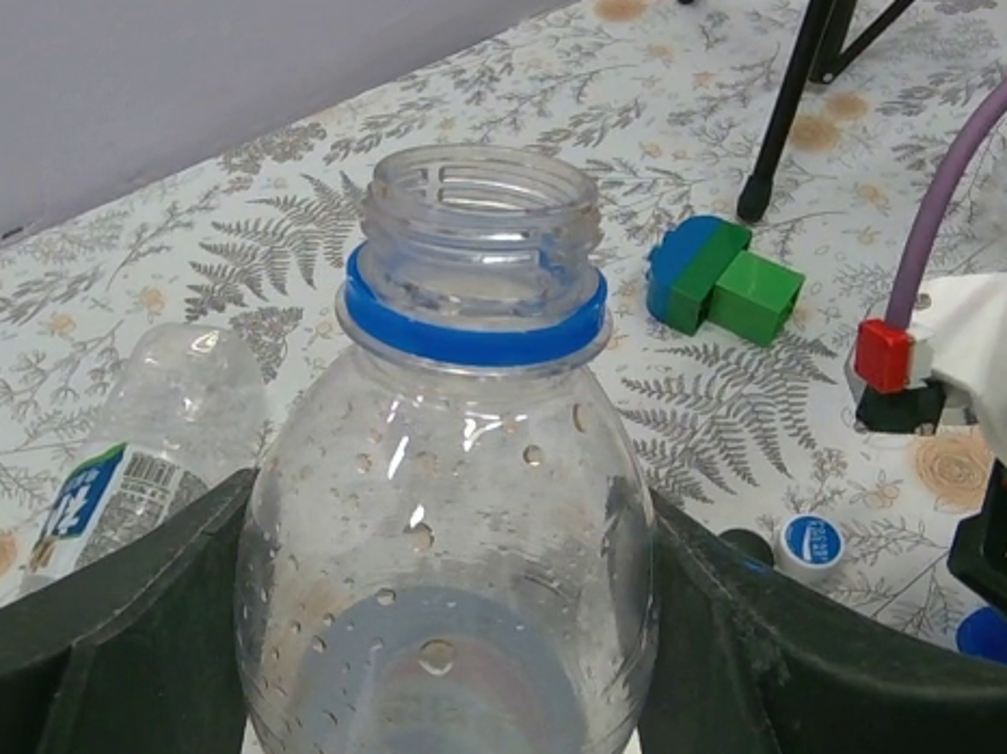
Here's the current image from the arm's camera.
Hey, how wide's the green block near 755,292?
That'd be about 4.1 cm.
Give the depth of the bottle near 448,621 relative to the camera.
That's 9.9 cm.
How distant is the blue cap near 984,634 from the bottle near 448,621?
About 36.3 cm apart.
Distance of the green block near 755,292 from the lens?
The depth is 46.0 cm.
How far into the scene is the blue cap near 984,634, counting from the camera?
Approximately 36.6 cm.
